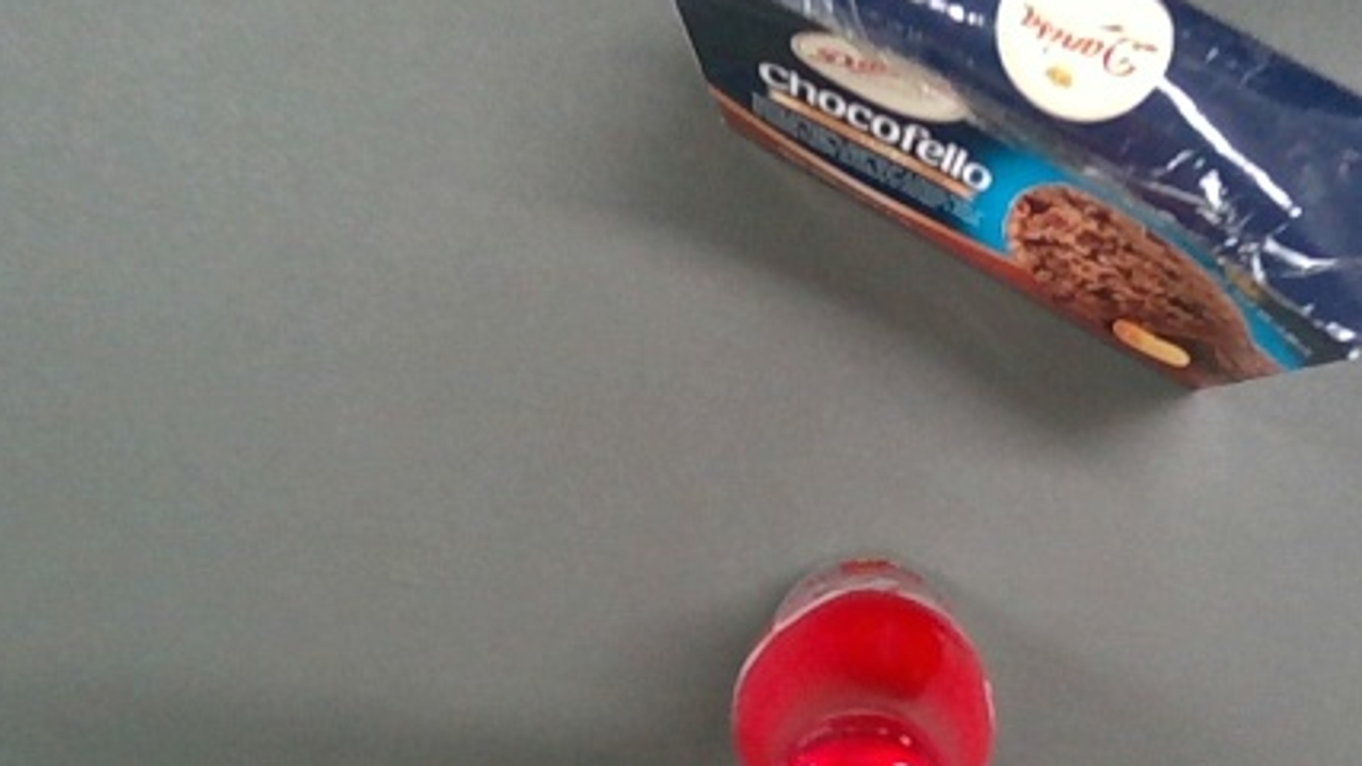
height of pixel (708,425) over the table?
0.000 metres
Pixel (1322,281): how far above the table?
0.121 metres
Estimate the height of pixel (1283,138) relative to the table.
0.123 metres
